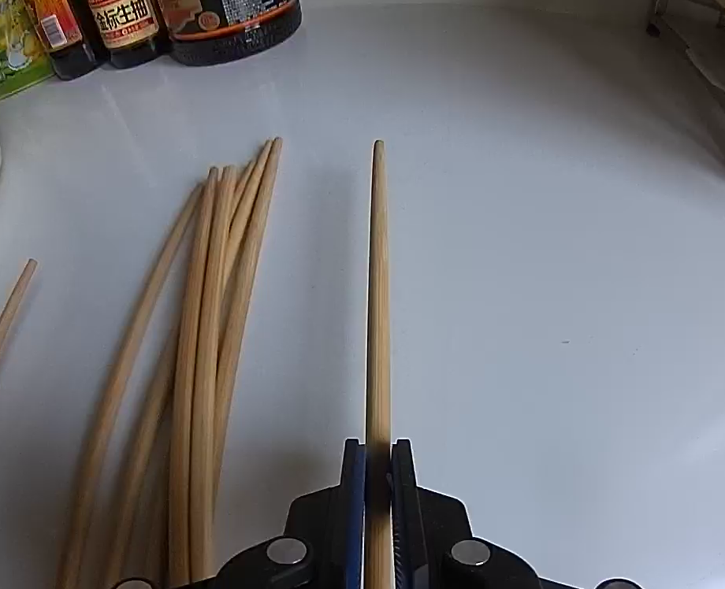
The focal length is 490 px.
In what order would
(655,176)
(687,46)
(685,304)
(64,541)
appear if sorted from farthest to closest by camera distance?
(687,46), (655,176), (685,304), (64,541)

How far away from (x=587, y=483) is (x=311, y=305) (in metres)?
0.114

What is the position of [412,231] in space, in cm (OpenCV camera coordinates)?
(2.0, -2.5, 19.5)

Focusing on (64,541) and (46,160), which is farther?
(46,160)

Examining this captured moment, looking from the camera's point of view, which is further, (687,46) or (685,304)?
(687,46)

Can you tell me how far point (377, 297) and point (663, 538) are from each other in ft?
0.399

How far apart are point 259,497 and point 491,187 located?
15.8 centimetres

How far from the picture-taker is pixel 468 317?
0.557 ft

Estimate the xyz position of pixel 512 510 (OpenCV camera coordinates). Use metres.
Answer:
(0.045, 0.063, 0.129)

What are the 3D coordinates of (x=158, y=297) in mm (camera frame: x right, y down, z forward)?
(-85, 0, 189)

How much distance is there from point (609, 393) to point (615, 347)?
1.9cm

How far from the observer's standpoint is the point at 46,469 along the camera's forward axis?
14.8 cm

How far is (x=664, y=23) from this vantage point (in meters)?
0.285

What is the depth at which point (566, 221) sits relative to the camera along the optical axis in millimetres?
193

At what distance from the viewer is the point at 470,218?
0.647 feet

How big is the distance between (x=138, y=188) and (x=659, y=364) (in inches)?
10.01

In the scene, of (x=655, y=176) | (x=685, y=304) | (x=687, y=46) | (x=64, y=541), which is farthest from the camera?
(x=687, y=46)

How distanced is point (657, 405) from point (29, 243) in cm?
30.7

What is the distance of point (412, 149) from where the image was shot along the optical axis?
227 mm

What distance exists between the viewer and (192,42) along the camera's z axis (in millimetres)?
296

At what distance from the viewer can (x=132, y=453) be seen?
145mm

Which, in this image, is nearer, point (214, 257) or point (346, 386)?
point (346, 386)

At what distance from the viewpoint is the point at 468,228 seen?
7.63 inches
